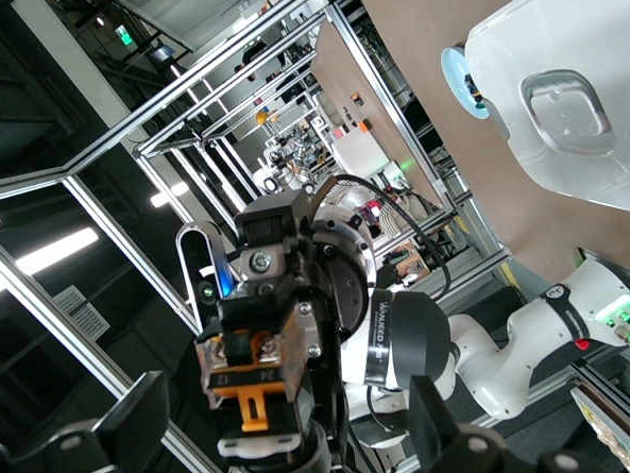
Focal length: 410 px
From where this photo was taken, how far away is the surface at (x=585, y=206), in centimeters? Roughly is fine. 81 cm
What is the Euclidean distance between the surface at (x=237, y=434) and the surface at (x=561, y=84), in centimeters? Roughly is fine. 42 cm
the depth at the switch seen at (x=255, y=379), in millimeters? 150 mm
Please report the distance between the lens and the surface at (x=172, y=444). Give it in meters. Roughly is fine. 1.15 m
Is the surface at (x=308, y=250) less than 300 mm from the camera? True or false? True
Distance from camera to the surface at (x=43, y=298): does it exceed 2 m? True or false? False
